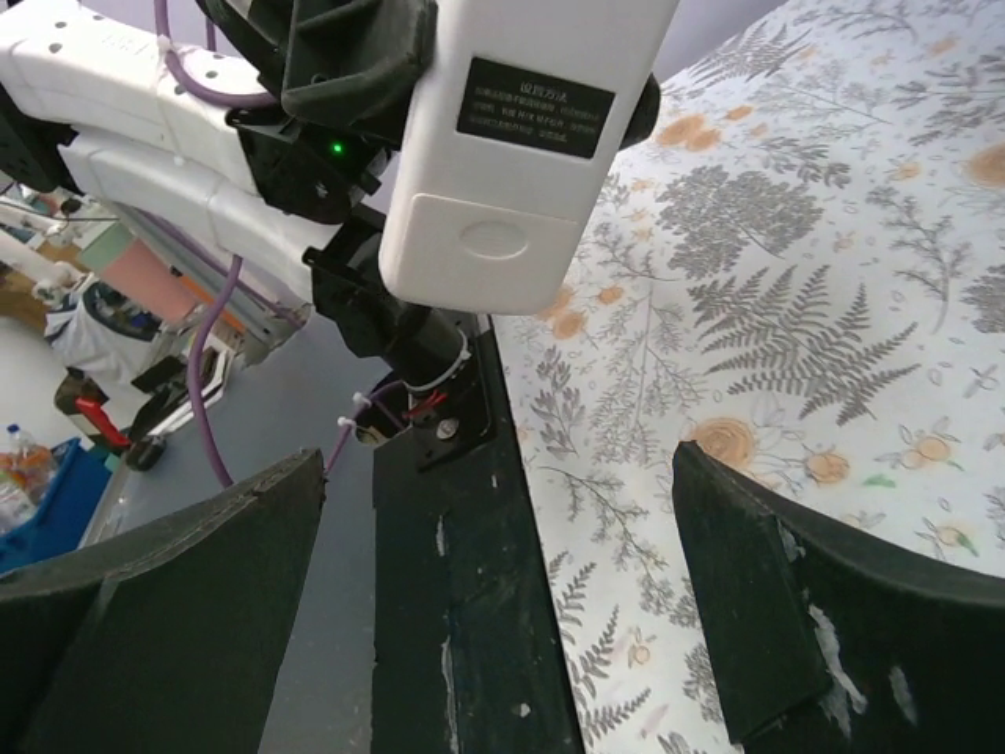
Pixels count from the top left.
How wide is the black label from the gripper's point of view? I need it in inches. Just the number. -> 0.7
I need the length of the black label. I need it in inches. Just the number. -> 1.4
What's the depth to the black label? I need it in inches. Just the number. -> 5.7
